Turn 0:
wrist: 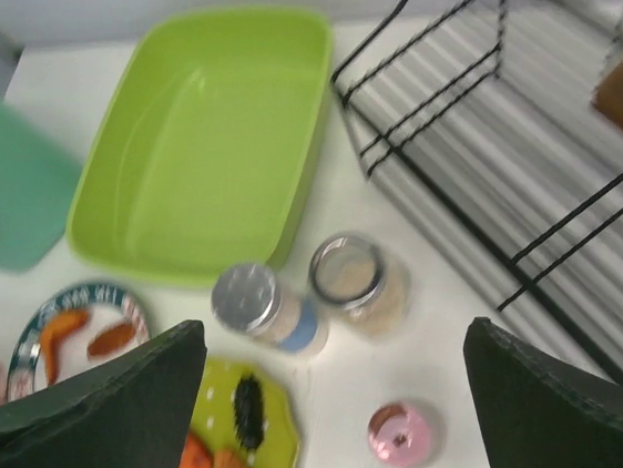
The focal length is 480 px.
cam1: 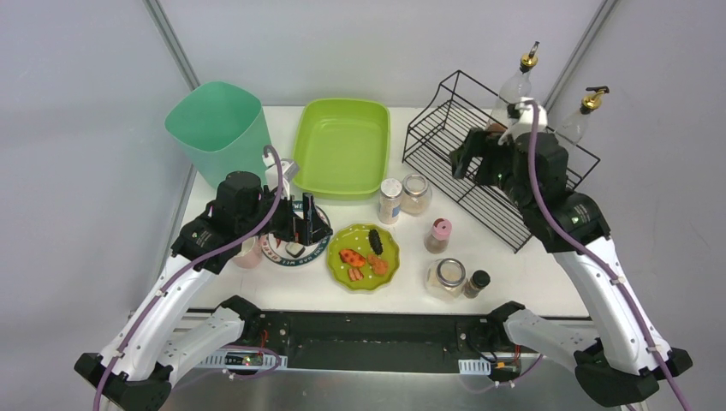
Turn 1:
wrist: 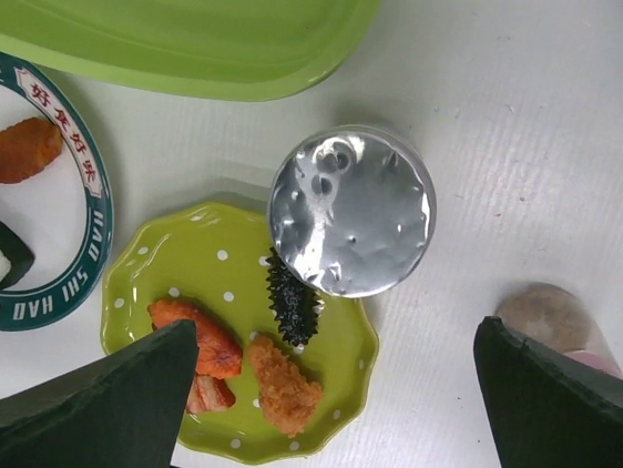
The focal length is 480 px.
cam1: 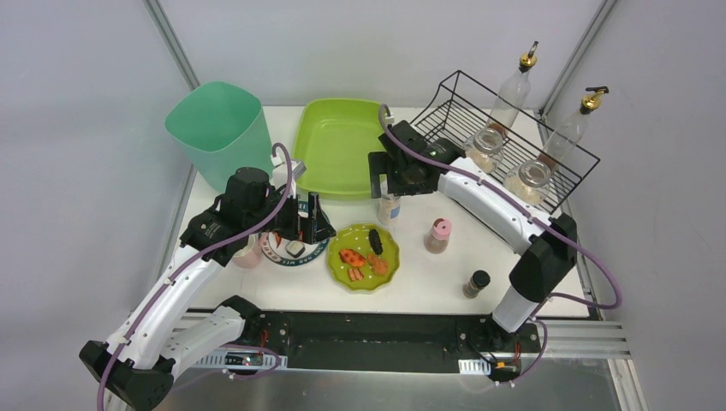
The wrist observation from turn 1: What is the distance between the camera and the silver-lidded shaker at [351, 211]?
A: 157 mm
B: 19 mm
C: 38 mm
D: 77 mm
A
